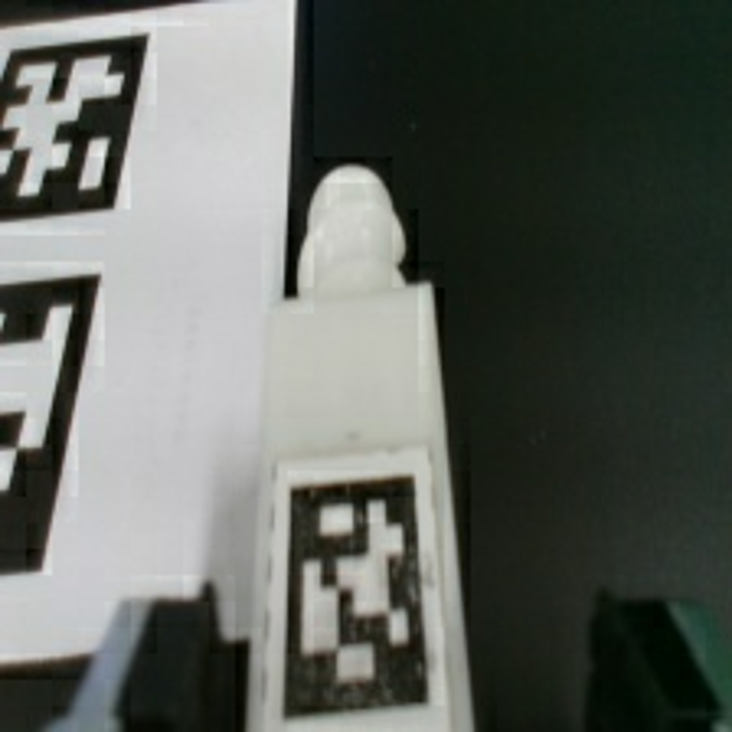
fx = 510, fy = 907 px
[request] whats closer to the camera the surface at (531, 665) or the surface at (648, 227)
Reply in plain English.
[reply] Should be the surface at (531, 665).
[request] whats closer to the camera the surface at (125, 465) or the surface at (544, 109)
Reply in plain English.
[reply] Should be the surface at (125, 465).
[request] whats closer to the camera the surface at (462, 125) or the surface at (468, 642)
Reply in plain English.
[reply] Should be the surface at (468, 642).
[request] camera to the surface at (308, 557) distance pls
Reply in plain English.
[reply] It's about 78 mm away.
